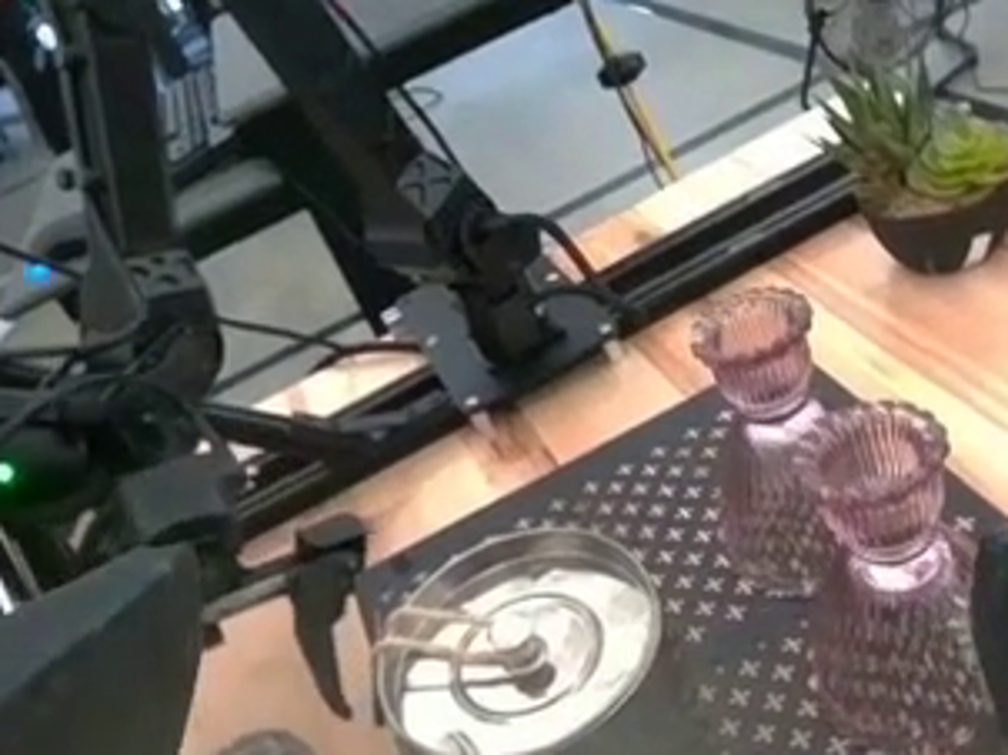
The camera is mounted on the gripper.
As far as I can tell, the small potted plant is 67.7 centimeters from the camera.
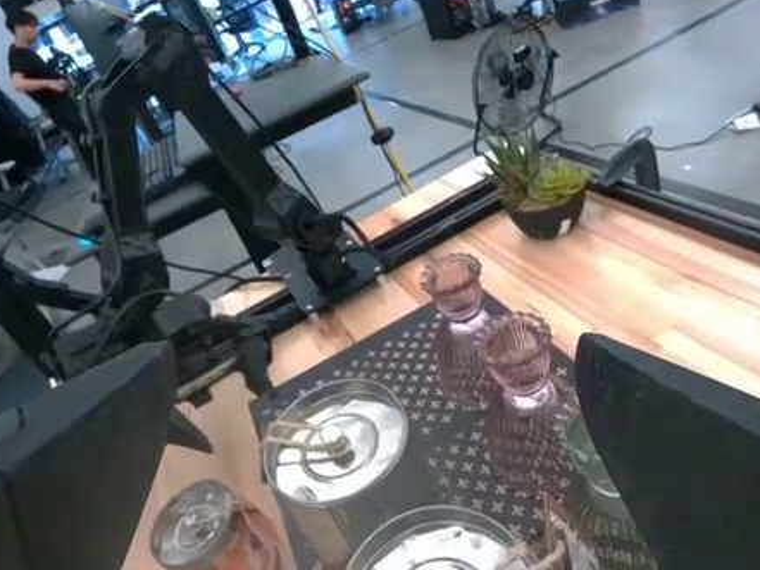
As far as I can tell, the small potted plant is 69.5 centimeters from the camera.
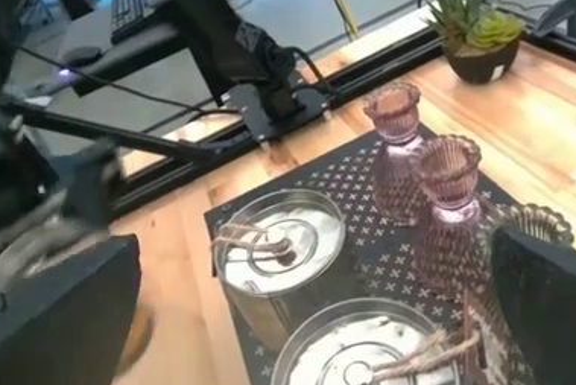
As far as I can tell, the small potted plant is 66.3 centimeters from the camera.
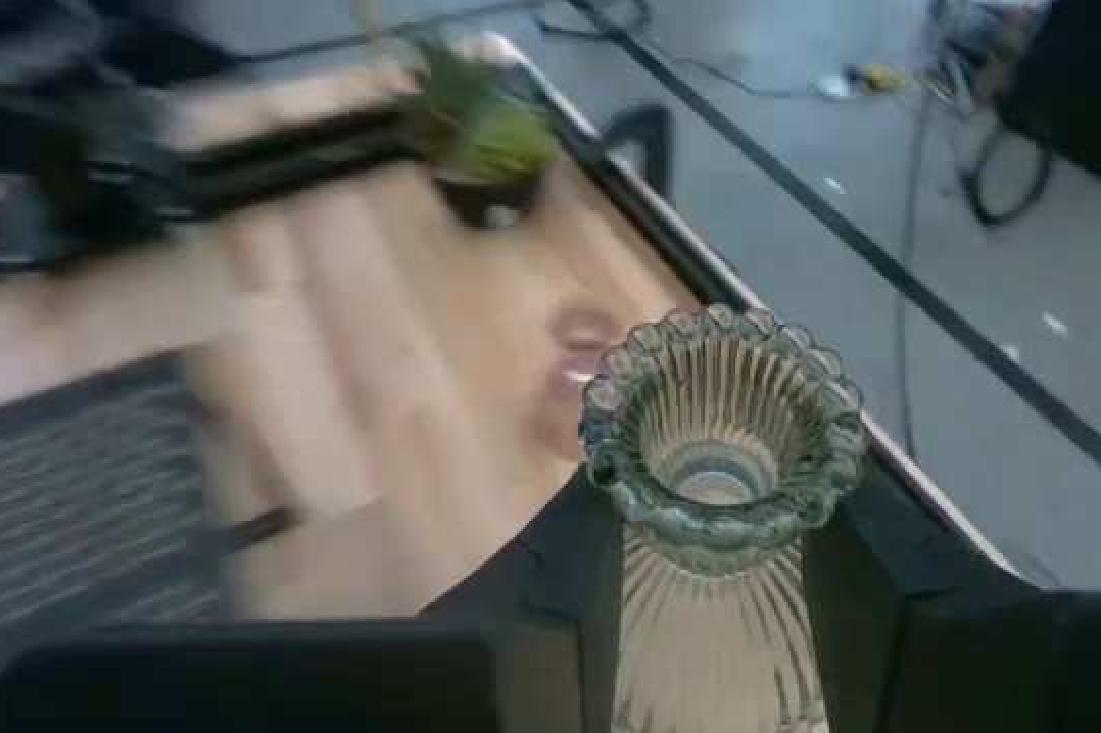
As far as I can tell, the small potted plant is 49.0 centimeters from the camera.
